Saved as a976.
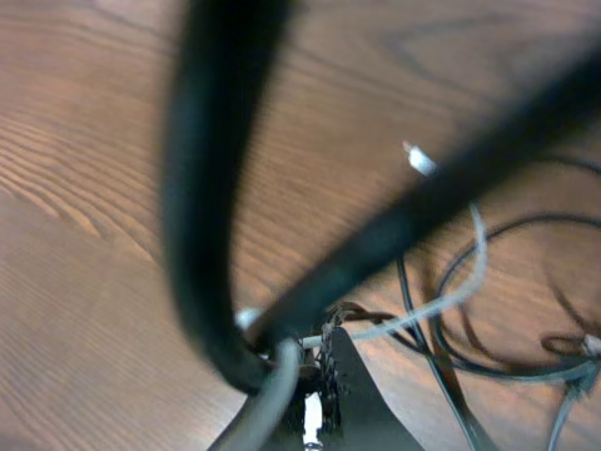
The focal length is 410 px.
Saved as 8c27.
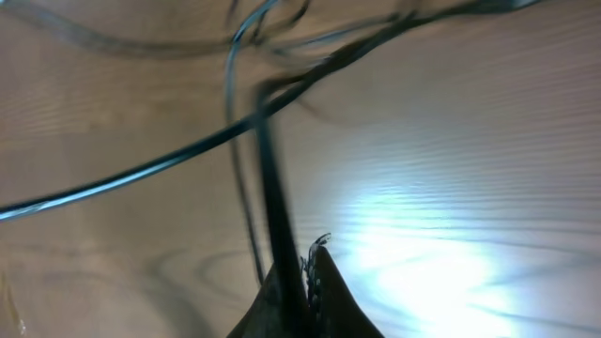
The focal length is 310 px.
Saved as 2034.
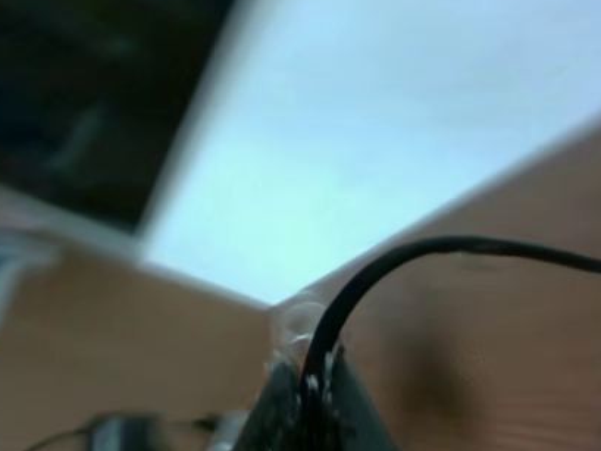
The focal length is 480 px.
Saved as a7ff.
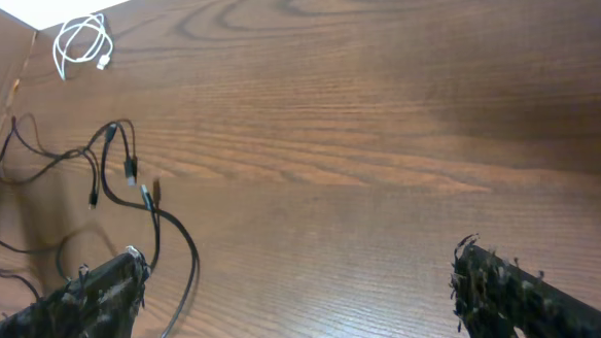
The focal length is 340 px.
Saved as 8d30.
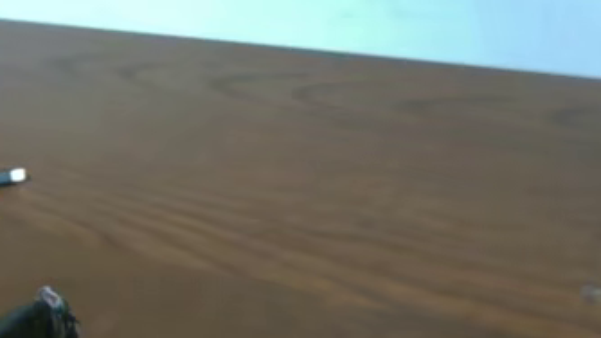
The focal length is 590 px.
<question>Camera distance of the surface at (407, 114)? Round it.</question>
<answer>Around 52 centimeters.</answer>
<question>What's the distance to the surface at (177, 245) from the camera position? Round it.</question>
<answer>The depth is 39 centimeters.</answer>
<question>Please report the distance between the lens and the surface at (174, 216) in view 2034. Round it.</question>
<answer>90 centimeters from the camera.</answer>
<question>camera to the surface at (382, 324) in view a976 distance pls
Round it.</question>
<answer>It's about 29 centimeters away.</answer>
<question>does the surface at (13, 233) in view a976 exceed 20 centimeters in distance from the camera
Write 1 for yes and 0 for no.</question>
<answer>1</answer>
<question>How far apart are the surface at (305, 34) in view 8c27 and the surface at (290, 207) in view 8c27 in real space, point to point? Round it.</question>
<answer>Looks like 17 centimeters.</answer>
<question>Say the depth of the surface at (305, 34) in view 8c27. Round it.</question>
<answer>Roughly 27 centimeters from the viewpoint.</answer>
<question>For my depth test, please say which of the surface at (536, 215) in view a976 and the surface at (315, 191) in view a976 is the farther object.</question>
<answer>the surface at (315, 191) in view a976</answer>
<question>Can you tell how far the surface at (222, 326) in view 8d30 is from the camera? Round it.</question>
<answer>Maybe 33 centimeters.</answer>
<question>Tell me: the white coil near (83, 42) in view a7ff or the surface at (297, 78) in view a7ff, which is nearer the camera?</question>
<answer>The surface at (297, 78) in view a7ff is closest.</answer>
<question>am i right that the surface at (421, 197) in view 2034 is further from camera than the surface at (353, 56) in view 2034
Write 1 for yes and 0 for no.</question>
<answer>1</answer>
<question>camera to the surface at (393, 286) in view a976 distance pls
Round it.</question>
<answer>Depth: 29 centimeters.</answer>
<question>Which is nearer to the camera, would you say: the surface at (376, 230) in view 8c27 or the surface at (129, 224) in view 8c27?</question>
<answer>The surface at (376, 230) in view 8c27 sits closer.</answer>
